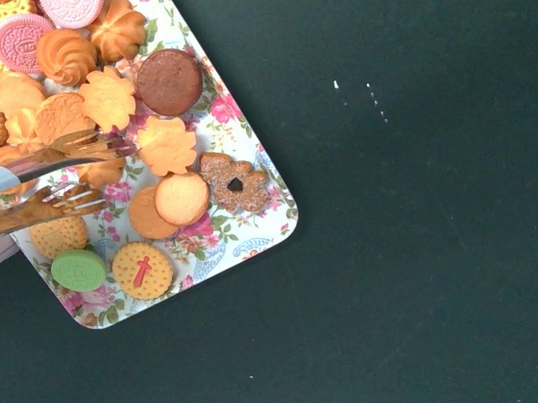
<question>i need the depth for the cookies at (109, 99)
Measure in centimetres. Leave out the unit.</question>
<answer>28.8</answer>
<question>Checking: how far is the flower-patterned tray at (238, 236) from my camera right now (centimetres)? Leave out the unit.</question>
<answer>31.9</answer>
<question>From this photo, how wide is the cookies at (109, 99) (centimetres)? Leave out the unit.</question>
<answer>3.8</answer>
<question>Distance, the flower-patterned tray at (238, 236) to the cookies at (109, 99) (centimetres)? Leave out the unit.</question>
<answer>13.8</answer>
